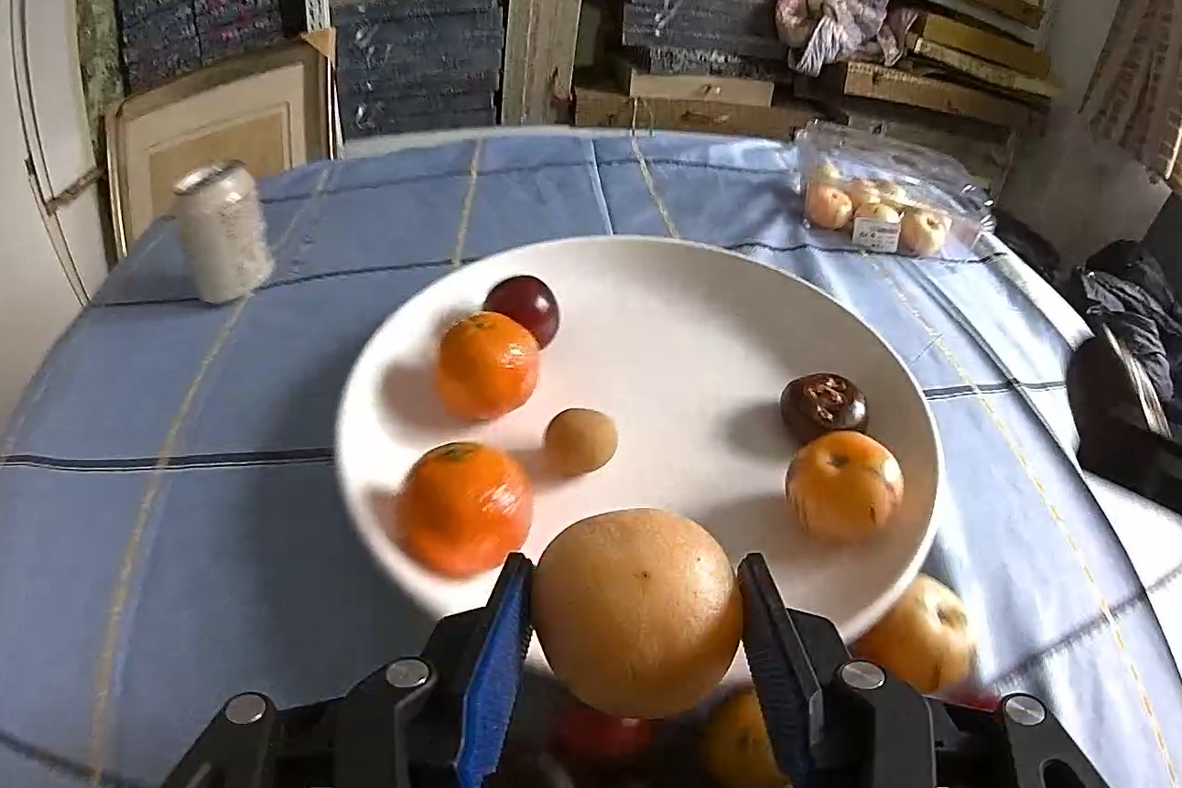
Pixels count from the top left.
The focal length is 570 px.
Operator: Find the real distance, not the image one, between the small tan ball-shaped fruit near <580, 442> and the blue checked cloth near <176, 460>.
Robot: 21.6cm
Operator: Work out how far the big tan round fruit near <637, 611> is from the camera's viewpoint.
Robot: 10.1cm
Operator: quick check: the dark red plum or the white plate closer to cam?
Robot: the dark red plum
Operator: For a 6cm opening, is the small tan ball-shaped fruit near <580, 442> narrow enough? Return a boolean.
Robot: true
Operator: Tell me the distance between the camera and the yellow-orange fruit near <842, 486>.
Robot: 19.3cm
